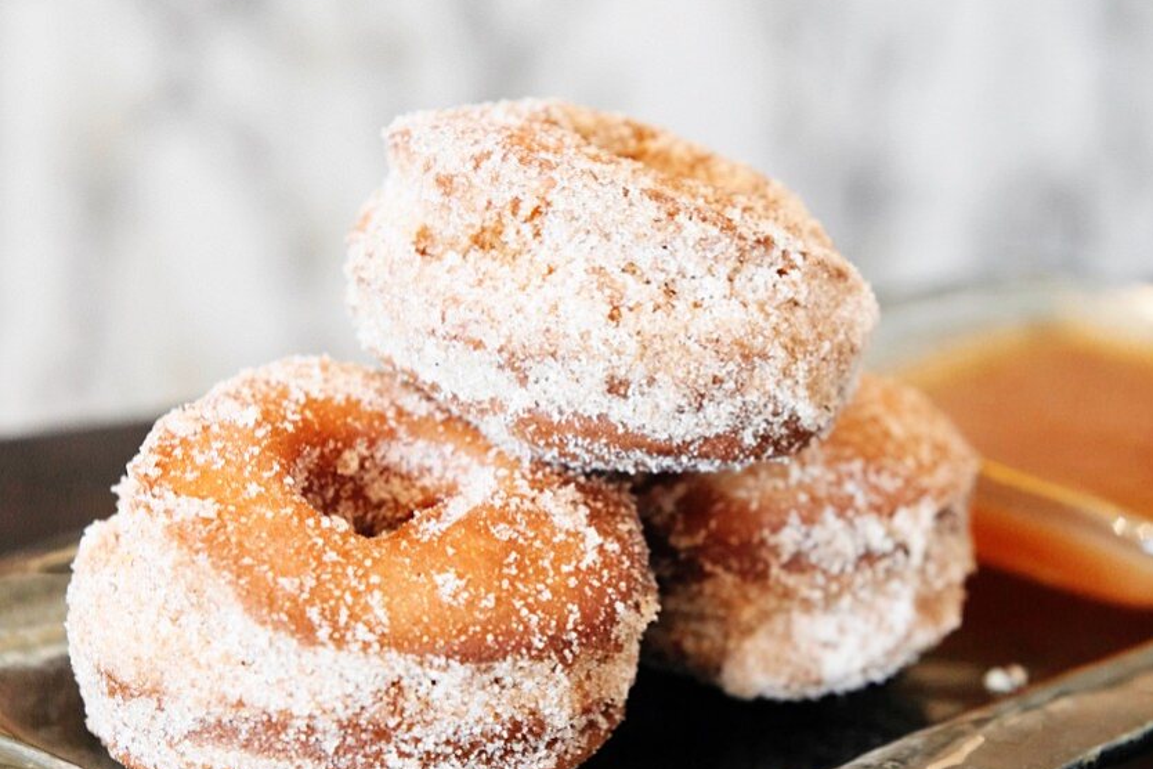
Guess how far the spot at pixel <917, 552> is from the lens. A rough figure will do. Don't use digits.
Thirty-nine centimetres

In three-dimensional space, how far apart are the spot at pixel <180, 692> and the spot at pixel <508, 493>? A rough figure will do. Don't use digits.
Five centimetres

Find the depth of the donut hole at <362, 488>. A rough figure will do. Don't use digits.
Thirty-six centimetres

Estimate how far the donut hole at <362, 488> lies from the spot at pixel <991, 524> in the physical scene. A rough figure will do. Don't use digits.
Twelve centimetres

Depth reading at the spot at pixel <991, 524>? A rough figure will do. Don't use digits.
Forty-five centimetres

Camera distance of the spot at pixel <180, 692>? A rough figure will do. Don't use digits.
Thirty-three centimetres

If I'm looking through this camera, how far away is the spot at pixel <508, 493>? A rough figure will do. Don't use digits.
Thirty-five centimetres

